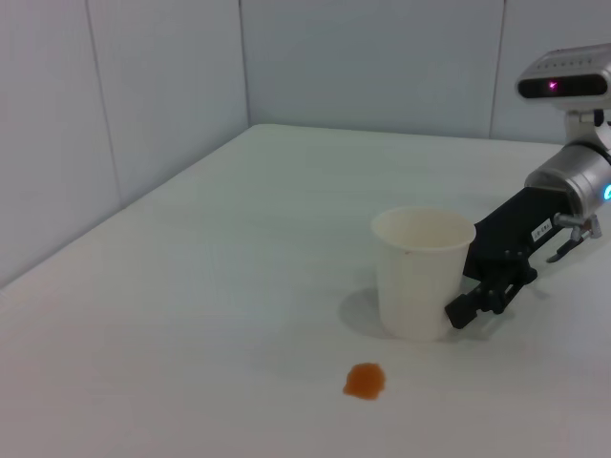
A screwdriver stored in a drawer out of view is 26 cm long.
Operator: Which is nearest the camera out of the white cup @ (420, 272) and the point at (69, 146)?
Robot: The white cup @ (420, 272)
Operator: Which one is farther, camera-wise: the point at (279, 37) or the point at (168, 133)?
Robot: The point at (279, 37)
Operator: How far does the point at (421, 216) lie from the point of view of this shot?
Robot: 44.1 cm
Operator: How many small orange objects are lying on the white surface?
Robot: Just one
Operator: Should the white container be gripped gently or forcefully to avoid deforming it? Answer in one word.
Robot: Gently
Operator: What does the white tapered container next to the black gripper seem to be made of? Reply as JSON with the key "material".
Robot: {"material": "plastic"}
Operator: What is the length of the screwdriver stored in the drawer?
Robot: 26 cm
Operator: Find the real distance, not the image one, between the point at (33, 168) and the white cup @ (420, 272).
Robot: 35.3 cm
